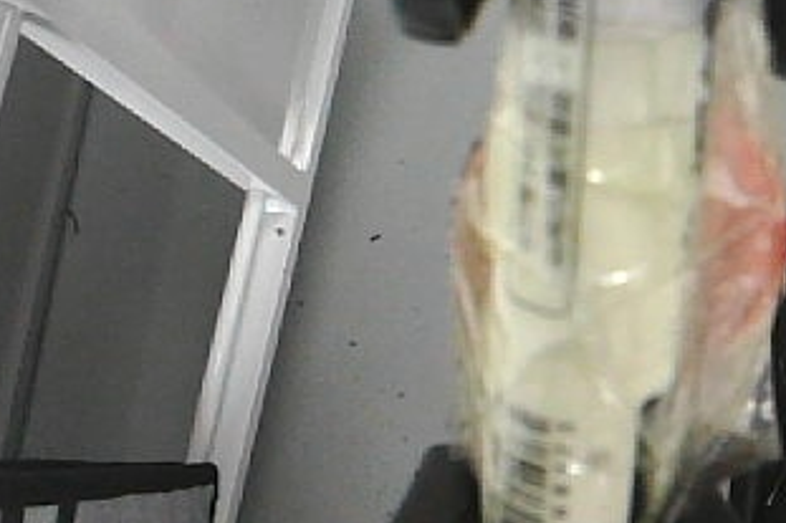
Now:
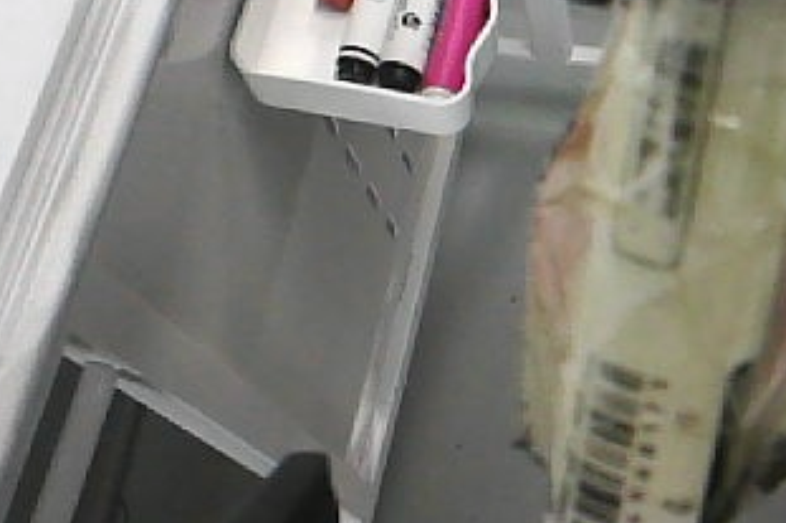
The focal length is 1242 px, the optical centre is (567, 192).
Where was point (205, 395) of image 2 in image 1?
[121, 53]
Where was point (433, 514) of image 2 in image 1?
[375, 225]
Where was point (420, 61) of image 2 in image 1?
out of view
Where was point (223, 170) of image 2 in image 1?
out of view
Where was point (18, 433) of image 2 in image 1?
out of view
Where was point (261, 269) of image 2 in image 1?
out of view
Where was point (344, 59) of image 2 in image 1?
out of view
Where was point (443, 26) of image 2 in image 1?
out of view
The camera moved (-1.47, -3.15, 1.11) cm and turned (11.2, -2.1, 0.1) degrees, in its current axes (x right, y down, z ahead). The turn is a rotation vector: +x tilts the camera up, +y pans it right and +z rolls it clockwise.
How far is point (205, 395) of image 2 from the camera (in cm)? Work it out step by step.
Same point in image 1: (121, 53)
Lens distortion: small
Corrected for the turn = (121, 53) rotated by (-11.2, 2.1, -0.1) degrees = (173, 298)
Parallax in y = 298 - 395 = -97 px
Pixels from centre = 298 - 192 = 106 px
Depth = (focal length × move down - pixels from centre × move ahead) / parallax = (1242 × (-3.15) - 106 × 1.11) / (-97) = (-3912.3 - 117.66) / (-97) = -4029.96 / (-97) = 41.5 cm
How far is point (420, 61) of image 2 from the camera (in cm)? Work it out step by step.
Same point in image 1: out of view, so can't triangulate
Depth ≈ 43.4 cm
